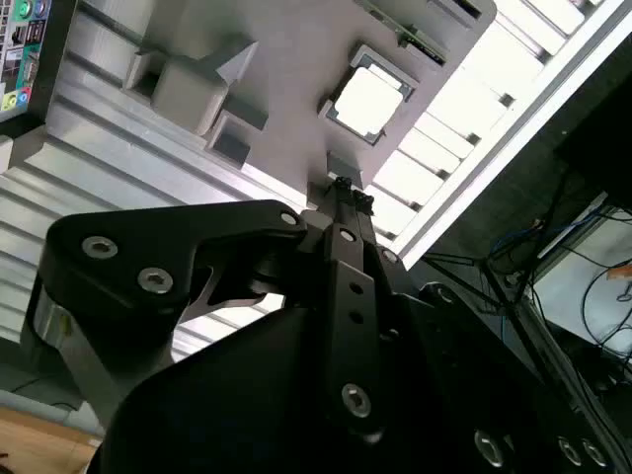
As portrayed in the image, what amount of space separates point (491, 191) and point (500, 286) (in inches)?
12.72

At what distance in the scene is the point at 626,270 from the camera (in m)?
1.257

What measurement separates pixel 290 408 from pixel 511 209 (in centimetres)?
144.2

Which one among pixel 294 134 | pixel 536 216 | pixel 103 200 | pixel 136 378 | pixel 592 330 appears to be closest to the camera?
pixel 136 378

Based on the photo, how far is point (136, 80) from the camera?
0.937ft

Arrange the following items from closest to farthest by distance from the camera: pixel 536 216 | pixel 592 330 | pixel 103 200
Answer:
pixel 103 200
pixel 536 216
pixel 592 330

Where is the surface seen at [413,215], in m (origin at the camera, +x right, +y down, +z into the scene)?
(0.097, -0.019, 0.386)

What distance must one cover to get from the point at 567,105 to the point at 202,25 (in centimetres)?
120.7

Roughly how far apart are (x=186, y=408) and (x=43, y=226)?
43.0 centimetres

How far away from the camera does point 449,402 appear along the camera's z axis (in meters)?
0.072

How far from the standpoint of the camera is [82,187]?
14.74 inches

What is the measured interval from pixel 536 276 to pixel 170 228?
1.441m

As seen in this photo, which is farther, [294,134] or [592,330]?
[592,330]

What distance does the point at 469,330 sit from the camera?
103 millimetres

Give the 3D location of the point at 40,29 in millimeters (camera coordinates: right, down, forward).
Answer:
(-199, -150, 282)

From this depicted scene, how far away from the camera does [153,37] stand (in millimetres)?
299

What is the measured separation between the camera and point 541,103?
325 millimetres

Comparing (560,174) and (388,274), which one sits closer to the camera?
(388,274)

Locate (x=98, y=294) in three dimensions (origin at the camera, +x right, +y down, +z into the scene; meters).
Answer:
(-0.037, 0.010, 0.067)

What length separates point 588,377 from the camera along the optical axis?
1670 millimetres

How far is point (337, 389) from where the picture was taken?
0.064m

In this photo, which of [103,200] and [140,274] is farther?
[103,200]

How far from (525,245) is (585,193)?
24.2cm
